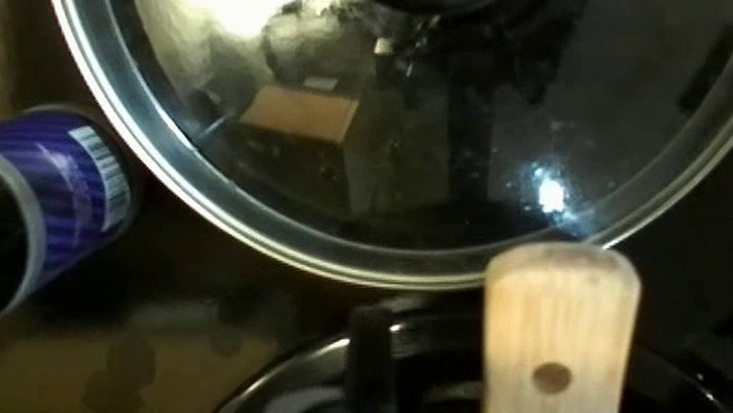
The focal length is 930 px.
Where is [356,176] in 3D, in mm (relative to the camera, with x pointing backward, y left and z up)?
(-298, 3, 9)

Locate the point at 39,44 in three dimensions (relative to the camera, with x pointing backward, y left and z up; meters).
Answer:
(-0.298, 0.101, 0.050)

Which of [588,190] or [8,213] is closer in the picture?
[8,213]

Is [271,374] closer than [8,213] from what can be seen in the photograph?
No

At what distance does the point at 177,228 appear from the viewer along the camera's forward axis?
306 mm

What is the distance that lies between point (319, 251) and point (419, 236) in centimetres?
3.6

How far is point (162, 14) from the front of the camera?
29.3cm

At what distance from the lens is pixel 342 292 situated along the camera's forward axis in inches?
12.02

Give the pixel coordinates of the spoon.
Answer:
[556,383]

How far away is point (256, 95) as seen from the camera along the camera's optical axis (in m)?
0.30

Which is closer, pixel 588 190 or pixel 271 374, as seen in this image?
pixel 588 190

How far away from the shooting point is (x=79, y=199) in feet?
0.80

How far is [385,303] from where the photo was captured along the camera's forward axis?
0.30m

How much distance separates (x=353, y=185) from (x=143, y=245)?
0.236ft

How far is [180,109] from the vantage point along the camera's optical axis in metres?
0.30

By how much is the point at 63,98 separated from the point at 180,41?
42 millimetres

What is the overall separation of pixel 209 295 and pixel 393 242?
0.210 feet

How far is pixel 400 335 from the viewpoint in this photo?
300mm
